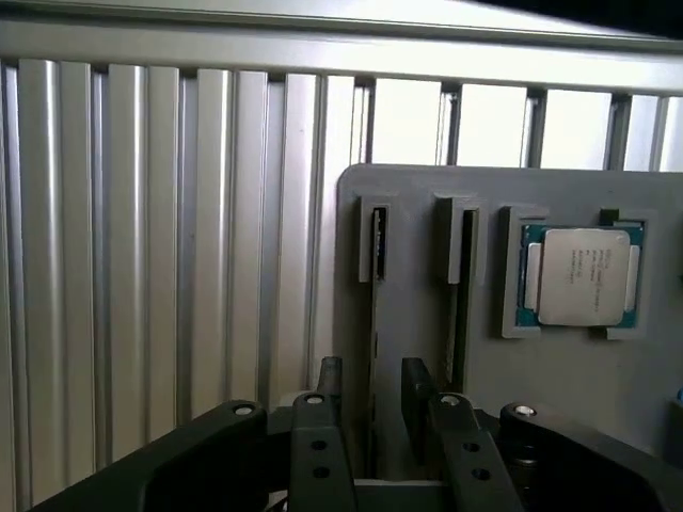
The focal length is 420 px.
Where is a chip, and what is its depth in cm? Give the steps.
Pixel: (583, 275)
Opposite edges: (520, 275), (637, 276)
Size in pixels = √((637 − 520)² + (276 − 275)²) = 117 px
Real size ≈ 5.1 cm
Distance from the camera = focal length × real size ÷ size in pixels = 420 × 5.1 ÷ 117 = 18.3 cm
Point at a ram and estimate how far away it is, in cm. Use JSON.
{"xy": [379, 248], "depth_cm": 17.2}
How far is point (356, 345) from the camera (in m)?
0.200
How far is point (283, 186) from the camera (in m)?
0.194
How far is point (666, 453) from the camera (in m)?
0.202
